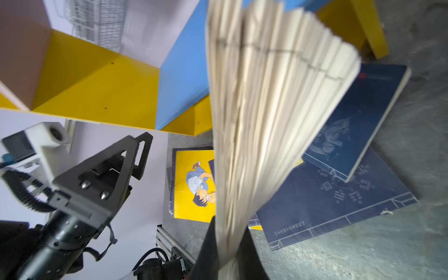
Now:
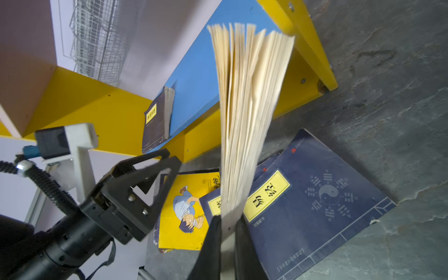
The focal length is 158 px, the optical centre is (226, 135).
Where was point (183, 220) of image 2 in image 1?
[197, 195]
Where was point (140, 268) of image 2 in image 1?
[158, 226]
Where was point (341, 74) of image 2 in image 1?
[395, 36]
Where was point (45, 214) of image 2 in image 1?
hidden
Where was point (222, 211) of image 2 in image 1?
moved
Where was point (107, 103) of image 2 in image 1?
[111, 72]
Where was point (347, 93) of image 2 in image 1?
[401, 63]
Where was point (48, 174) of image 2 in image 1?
moved
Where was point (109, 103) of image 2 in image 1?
[113, 72]
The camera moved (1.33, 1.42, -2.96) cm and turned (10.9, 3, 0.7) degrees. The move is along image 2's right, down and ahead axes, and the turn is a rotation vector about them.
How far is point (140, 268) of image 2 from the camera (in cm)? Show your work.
Same point in image 1: (158, 226)
Lens distortion: small, but non-square pixels can throw off triangulation
Estimated depth ≈ 69.9 cm
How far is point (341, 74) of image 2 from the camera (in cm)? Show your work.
Same point in image 1: (395, 36)
Lens distortion: small, but non-square pixels can throw off triangulation
Estimated depth ≈ 25.2 cm
